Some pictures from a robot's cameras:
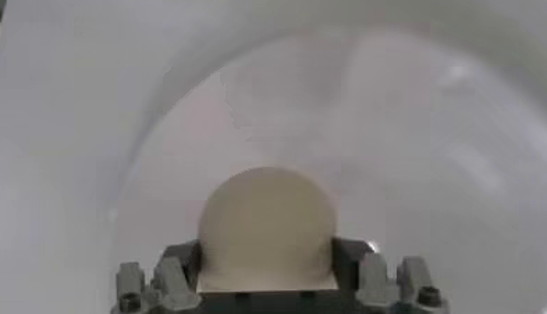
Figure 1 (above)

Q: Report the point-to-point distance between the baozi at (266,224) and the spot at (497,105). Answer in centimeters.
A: About 17.1 cm
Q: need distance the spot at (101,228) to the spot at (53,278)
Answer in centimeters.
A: About 4.7 cm
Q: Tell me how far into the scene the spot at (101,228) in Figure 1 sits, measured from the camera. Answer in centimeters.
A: About 31.0 cm
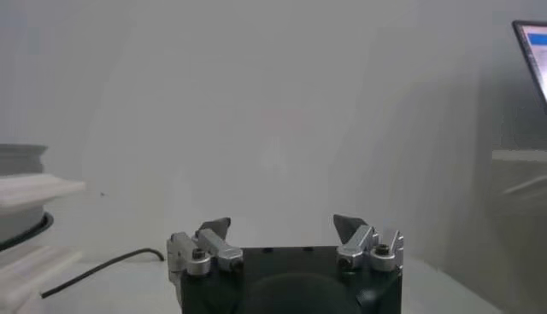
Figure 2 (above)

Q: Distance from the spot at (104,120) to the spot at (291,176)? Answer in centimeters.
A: About 37.3 cm
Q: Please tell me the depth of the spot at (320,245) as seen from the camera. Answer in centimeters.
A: About 57.3 cm
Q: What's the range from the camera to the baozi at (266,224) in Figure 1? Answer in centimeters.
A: About 22.9 cm
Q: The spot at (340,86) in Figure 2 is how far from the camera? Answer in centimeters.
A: About 57.0 cm
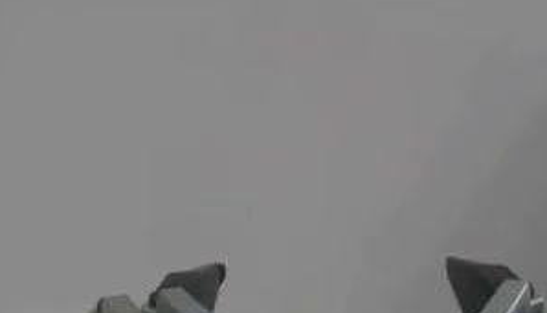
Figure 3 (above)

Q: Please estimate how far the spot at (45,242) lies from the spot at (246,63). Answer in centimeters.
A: About 22.7 cm
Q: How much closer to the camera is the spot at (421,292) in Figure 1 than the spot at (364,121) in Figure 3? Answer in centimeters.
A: 40.1 cm
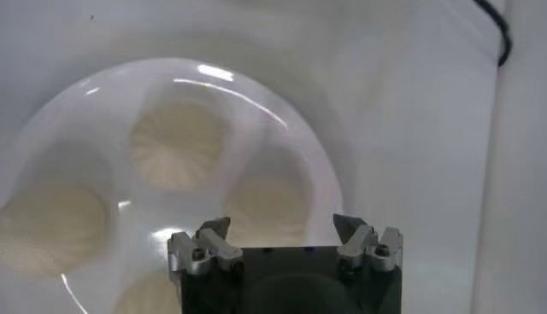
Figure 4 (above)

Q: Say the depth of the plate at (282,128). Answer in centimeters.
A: About 26.9 cm
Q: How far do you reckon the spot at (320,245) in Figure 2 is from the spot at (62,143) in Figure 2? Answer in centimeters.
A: About 53.9 cm
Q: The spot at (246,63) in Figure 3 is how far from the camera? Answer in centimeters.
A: About 54.3 cm
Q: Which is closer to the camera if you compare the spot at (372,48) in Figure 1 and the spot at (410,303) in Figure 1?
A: The spot at (410,303) in Figure 1
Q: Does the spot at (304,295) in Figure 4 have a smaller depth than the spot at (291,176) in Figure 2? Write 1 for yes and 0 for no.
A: 1
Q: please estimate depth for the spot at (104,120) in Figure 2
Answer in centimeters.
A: About 53.1 cm
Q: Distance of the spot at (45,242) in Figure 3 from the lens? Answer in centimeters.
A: About 51.3 cm
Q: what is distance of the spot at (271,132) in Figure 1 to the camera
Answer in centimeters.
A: About 29.9 cm
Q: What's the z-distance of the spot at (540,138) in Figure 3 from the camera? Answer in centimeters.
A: About 58.8 cm
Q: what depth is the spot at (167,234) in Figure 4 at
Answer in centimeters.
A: About 26.9 cm
